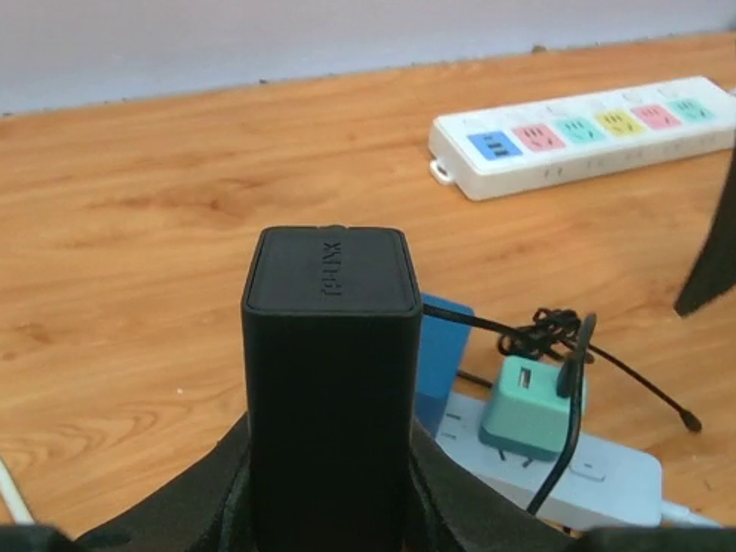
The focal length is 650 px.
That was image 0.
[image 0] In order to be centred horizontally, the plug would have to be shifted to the left.
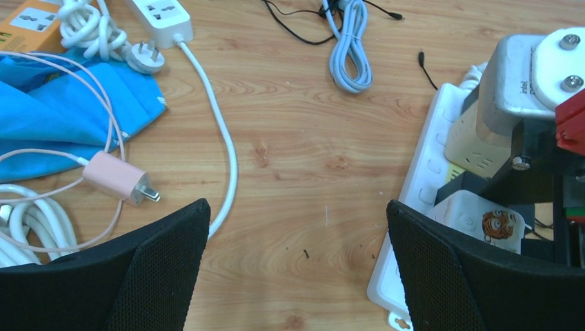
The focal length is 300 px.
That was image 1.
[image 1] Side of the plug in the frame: left.
